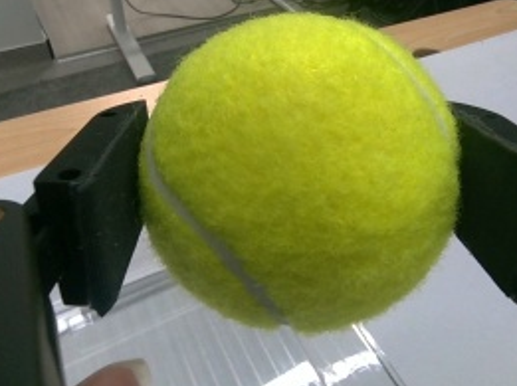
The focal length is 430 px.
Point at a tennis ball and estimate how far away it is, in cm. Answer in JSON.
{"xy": [298, 153], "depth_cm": 8.0}
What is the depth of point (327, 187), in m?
0.080
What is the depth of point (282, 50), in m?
0.084
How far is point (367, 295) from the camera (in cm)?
8.7
